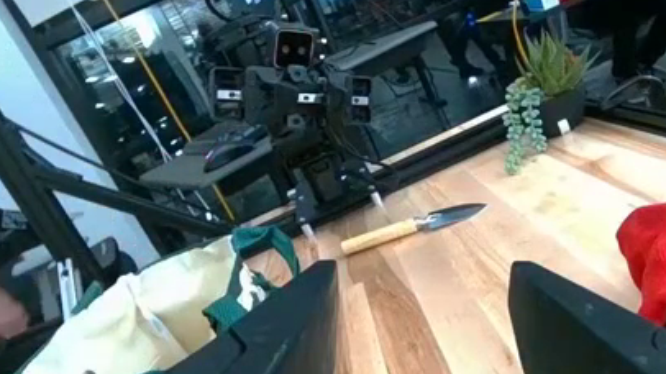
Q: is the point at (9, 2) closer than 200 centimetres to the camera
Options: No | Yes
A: No
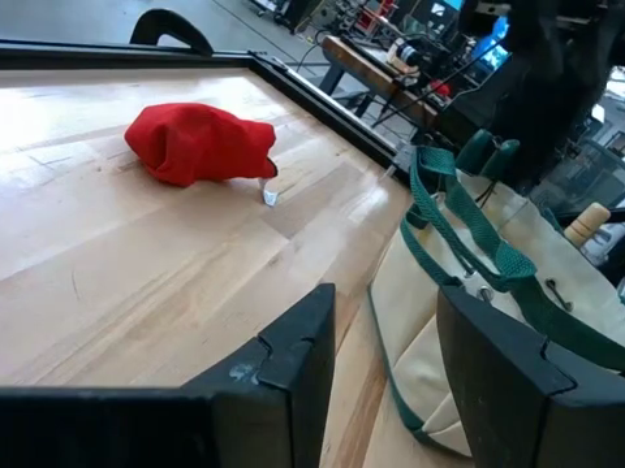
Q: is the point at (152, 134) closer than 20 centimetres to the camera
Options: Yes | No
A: No
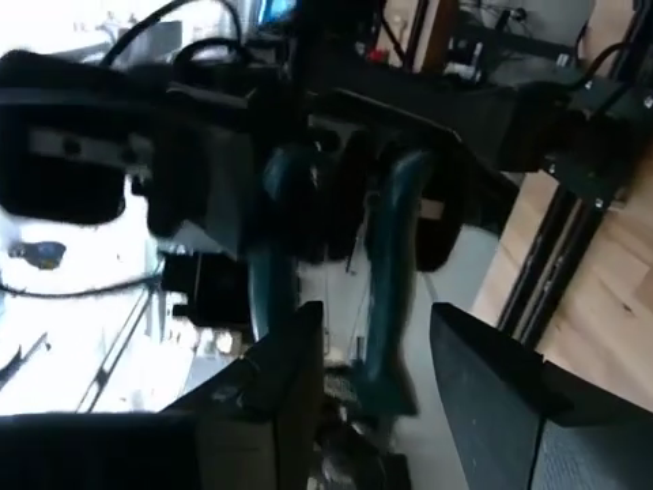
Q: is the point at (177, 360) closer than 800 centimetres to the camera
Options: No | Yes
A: Yes
